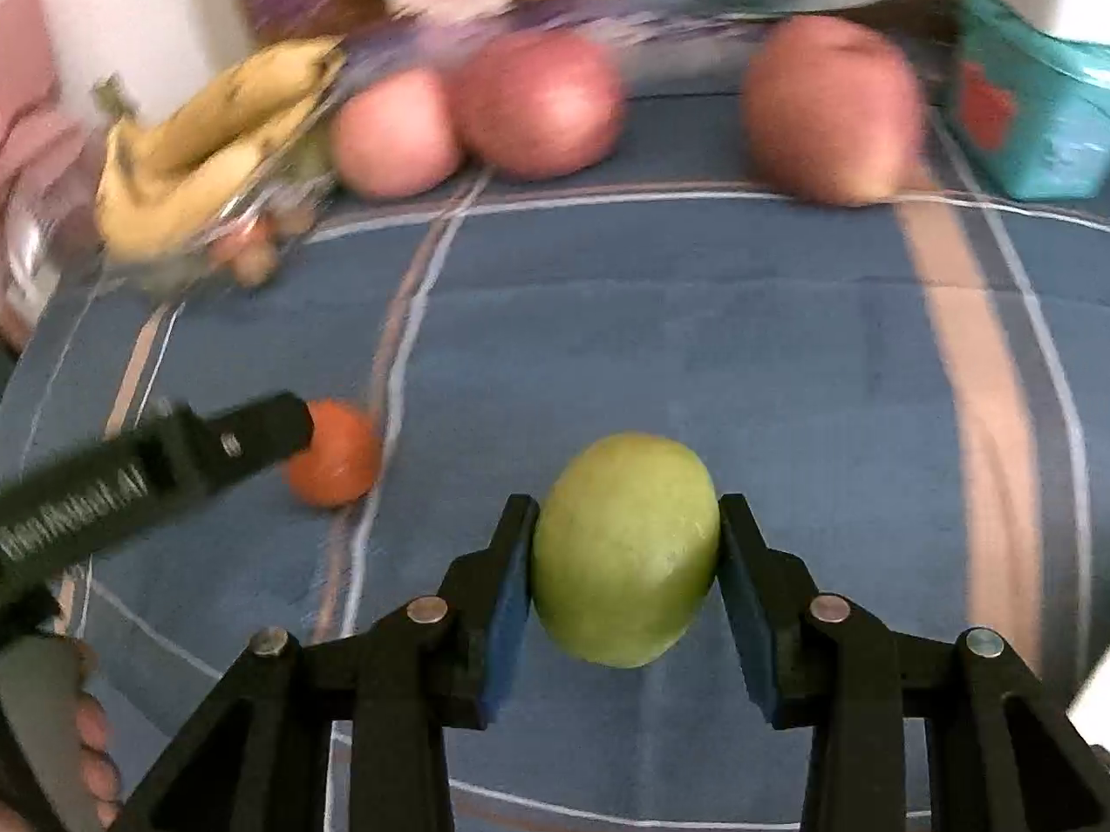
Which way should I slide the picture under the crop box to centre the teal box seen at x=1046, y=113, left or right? left
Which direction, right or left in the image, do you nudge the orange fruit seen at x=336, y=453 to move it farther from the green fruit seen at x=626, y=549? left
